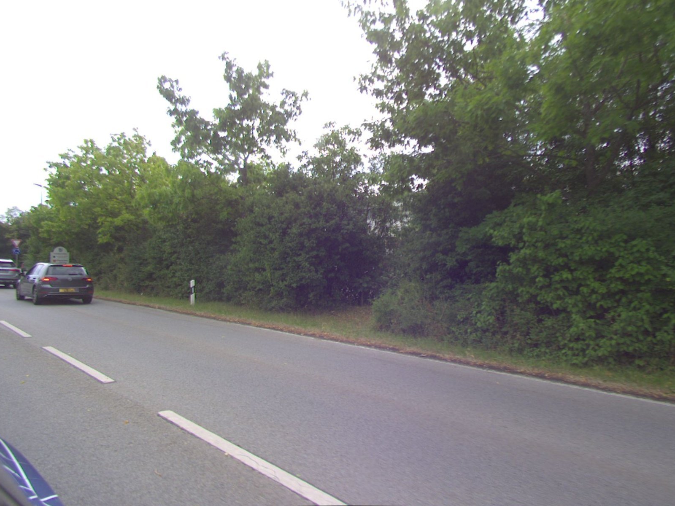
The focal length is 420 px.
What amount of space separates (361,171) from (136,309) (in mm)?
9554

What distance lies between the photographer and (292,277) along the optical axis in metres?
12.6

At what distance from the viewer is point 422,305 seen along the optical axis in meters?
10.0

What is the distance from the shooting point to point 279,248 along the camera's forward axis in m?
12.9

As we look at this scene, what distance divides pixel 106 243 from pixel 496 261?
71.1 feet

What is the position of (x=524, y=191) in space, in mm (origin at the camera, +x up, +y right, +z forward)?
(1446, 4540, 10088)

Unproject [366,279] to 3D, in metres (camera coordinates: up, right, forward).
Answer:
(-0.85, 0.97, 13.97)

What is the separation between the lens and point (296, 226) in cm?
1292

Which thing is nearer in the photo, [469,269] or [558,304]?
[558,304]

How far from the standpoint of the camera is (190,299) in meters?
16.8

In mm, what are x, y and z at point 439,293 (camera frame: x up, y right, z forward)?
(-892, 2327, 9501)

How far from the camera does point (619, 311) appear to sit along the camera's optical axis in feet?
20.5

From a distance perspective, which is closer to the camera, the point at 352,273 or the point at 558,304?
the point at 558,304

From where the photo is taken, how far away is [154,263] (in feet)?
62.1

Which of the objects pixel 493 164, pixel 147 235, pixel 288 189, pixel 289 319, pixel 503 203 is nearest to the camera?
pixel 493 164

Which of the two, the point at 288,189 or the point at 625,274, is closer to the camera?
the point at 625,274

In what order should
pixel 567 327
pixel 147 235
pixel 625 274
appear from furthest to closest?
pixel 147 235, pixel 567 327, pixel 625 274

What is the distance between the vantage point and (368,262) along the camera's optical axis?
13.8 metres

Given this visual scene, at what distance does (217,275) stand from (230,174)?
4.26 m

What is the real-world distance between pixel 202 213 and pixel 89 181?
975 cm

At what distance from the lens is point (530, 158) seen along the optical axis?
8.28 meters

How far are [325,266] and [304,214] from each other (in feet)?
5.93

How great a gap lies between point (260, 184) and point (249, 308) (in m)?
5.06
